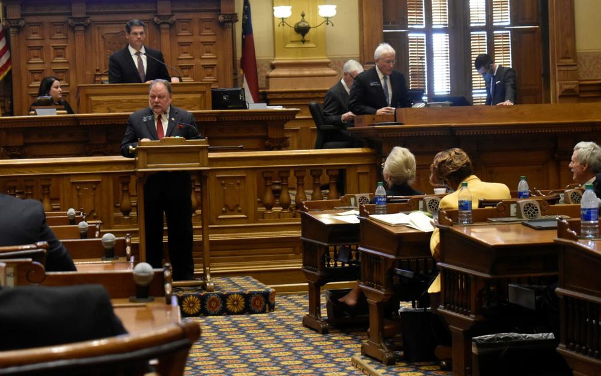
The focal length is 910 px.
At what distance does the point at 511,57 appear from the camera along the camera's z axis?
1392 centimetres

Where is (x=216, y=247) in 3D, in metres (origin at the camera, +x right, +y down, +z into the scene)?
(-0.72, 0.50, 7.67)

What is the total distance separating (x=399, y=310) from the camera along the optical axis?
527cm

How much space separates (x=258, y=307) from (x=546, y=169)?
3.30m

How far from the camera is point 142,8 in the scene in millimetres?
12680

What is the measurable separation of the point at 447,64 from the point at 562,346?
1067 cm

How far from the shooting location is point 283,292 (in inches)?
299

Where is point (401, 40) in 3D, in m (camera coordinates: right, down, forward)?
(1.53, -2.23, 13.67)

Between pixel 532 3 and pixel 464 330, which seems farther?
pixel 532 3

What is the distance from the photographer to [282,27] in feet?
42.5

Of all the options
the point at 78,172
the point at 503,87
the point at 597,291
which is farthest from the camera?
the point at 503,87

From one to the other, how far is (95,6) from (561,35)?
6843mm

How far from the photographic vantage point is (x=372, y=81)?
870 centimetres

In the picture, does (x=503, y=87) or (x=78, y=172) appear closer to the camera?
(x=78, y=172)

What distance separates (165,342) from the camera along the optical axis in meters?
1.73

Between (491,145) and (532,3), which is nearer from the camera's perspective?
(491,145)

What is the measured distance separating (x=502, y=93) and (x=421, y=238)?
660cm

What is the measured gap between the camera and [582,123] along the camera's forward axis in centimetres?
820

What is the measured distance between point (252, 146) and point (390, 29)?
466 centimetres

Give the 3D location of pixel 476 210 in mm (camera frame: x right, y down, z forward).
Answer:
(878, 113, 4520)

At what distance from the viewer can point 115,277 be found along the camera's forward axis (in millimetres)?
2752

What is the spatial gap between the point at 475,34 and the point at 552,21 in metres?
1.14

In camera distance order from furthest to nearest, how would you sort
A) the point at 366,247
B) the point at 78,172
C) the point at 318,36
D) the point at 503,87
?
the point at 318,36 > the point at 503,87 > the point at 78,172 > the point at 366,247
